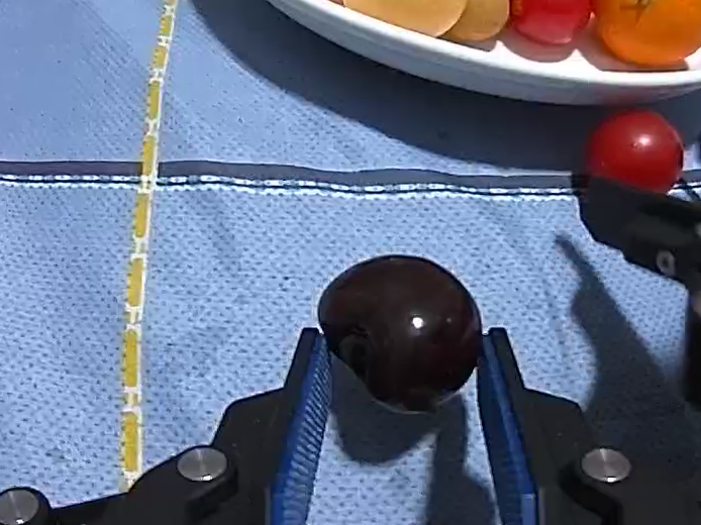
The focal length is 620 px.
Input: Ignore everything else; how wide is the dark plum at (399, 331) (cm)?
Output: My estimate is 3.1 centimetres.
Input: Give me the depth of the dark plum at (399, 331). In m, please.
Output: Its depth is about 0.108 metres.
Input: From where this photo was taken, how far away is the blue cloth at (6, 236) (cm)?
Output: The depth is 14.9 centimetres.
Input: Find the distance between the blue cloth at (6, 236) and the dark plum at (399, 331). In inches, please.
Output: The distance is about 4.6 inches.
